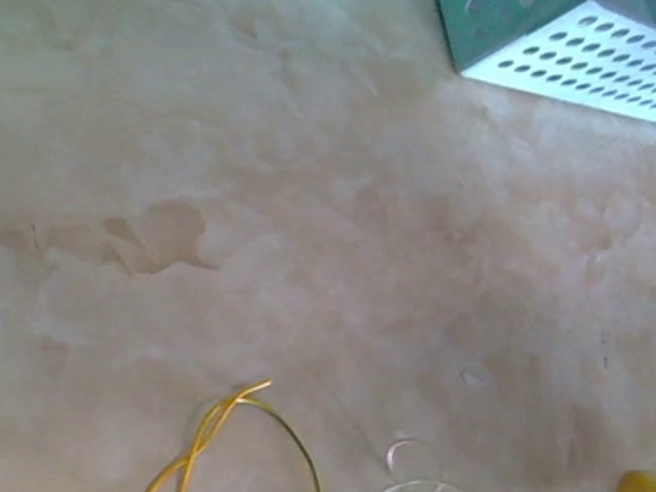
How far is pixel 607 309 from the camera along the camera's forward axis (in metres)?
0.41

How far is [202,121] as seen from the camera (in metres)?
0.27

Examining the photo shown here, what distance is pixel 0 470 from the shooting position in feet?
0.61

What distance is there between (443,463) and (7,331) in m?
0.18

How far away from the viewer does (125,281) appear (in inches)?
8.93

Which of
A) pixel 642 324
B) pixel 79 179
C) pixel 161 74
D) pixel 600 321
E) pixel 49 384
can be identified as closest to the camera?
pixel 49 384

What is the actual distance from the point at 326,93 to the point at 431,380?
0.447 ft

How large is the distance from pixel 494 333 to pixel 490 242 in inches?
1.90

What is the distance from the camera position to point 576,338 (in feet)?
1.26

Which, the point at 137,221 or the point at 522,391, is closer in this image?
the point at 137,221

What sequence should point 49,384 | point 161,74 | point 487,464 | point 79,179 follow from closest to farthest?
point 49,384, point 79,179, point 161,74, point 487,464

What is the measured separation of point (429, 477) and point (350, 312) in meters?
0.07

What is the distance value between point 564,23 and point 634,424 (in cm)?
21.8

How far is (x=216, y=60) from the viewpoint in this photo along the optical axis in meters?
0.28

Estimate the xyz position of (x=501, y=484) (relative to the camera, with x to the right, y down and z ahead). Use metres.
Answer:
(0.076, 0.106, 0.313)

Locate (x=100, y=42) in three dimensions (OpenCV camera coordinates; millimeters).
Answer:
(-84, -75, 248)

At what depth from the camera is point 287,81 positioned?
0.995ft

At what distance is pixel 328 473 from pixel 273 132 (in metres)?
0.14

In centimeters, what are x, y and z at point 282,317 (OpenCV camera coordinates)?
(-1.8, 2.7, 26.4)

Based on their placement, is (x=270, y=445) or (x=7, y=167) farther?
(x=270, y=445)

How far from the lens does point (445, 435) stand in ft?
0.98

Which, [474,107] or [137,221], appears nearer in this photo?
[137,221]

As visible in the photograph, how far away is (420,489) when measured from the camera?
0.28 metres
